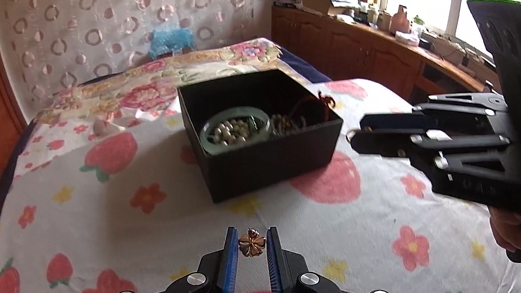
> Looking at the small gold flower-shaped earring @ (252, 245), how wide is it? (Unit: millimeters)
16 mm
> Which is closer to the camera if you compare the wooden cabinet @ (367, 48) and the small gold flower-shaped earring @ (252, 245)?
The small gold flower-shaped earring
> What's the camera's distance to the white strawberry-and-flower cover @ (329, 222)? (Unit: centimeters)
18.9 cm
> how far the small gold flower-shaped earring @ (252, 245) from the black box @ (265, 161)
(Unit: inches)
3.1 in
